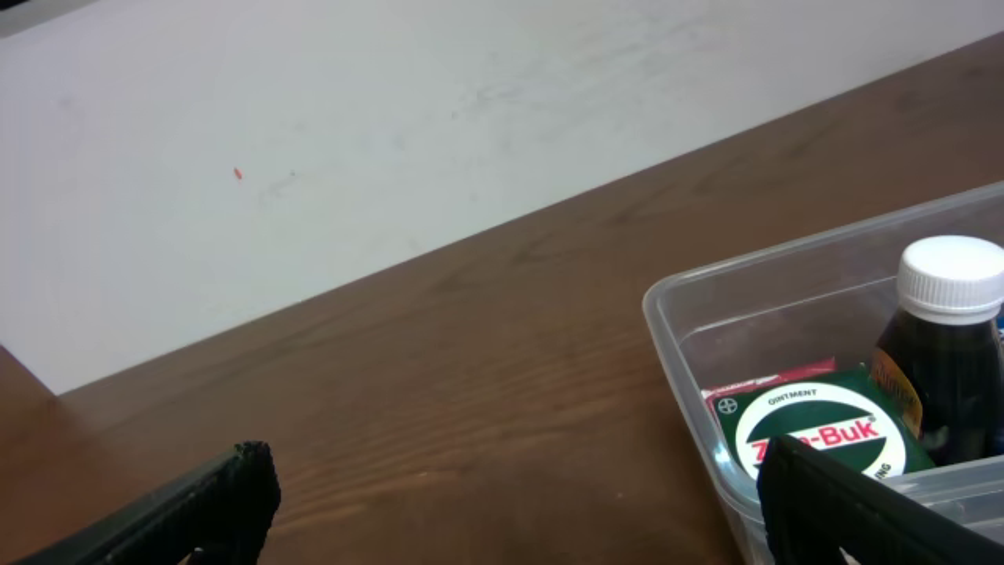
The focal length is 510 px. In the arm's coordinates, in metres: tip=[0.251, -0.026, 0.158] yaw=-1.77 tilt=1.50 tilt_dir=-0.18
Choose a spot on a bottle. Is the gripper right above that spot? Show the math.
Bottle: pixel (942, 338)
Going straight down, the gripper lands: below the image
Error right in the image ~ 0.143 m
Error up in the image ~ 0.082 m
Image right, in the arm's axes = (cos(yaw), sin(yaw)) = (cos(-1.77), sin(-1.77)) = (-0.198, -0.980)
Image up, in the arm's axes = (-sin(yaw), cos(yaw)) = (0.980, -0.198)
Move = error right * image right + error up * image up = 0.143 * (-0.198, -0.980) + 0.082 * (0.980, -0.198) = (0.052, -0.156) m
New position = tip + move = (0.251, -0.026) + (0.052, -0.156) = (0.303, -0.182) m
Length of the move = sqrt(0.052**2 + (-0.156)**2) = 0.164 m
Lined up (within 0.02 m)? 0.164 >= 0.02, so no
